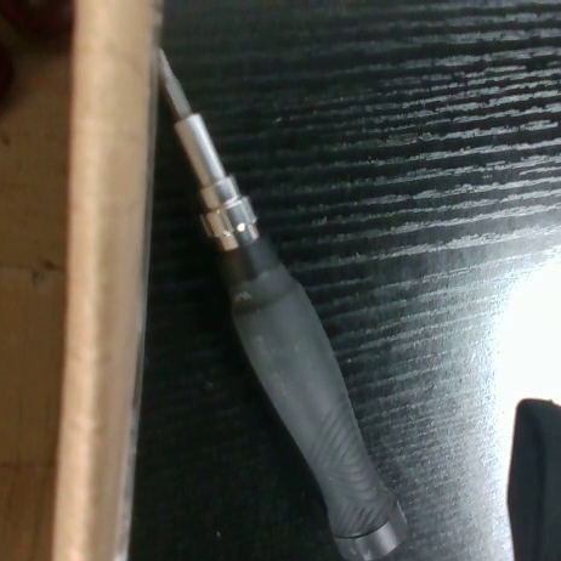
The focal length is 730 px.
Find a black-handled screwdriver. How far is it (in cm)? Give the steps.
Pixel: (287, 364)
Opposite edges: (160, 64), (382, 557)
Apparent size = √((382 - 160)² + (557 - 64)²) = 541 px
Real size ≈ 14.4 cm
Depth = focal length × real size / apparent size = 730 × 14.4 / 541 = 19.4 cm
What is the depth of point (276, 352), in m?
0.191
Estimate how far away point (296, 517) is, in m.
0.219
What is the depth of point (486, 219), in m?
0.221
